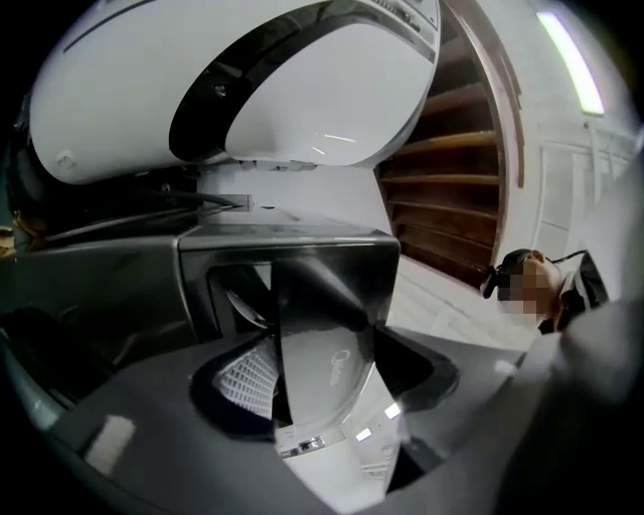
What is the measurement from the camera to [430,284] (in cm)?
146.9

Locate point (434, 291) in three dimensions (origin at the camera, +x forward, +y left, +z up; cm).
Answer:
(141.8, -119.7, -37.8)

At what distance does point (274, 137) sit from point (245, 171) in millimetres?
1199

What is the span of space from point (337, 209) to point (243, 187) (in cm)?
94.3

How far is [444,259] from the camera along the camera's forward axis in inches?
56.79

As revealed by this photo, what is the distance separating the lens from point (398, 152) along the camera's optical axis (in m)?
1.164

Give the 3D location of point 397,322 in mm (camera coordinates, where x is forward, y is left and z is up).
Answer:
(2155, -1171, -1045)

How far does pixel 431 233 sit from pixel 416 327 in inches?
51.86

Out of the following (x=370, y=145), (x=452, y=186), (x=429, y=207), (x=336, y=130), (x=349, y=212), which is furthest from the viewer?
(x=349, y=212)

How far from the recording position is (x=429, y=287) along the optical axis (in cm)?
147.7

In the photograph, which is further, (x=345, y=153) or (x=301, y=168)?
(x=301, y=168)

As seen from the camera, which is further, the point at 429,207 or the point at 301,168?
the point at 429,207

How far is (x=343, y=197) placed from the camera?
152.2cm

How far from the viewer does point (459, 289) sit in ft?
3.790

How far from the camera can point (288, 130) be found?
21.4cm

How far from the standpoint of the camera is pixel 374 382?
2.467m

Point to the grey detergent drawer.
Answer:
(325, 301)

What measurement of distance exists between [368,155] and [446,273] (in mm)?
1740
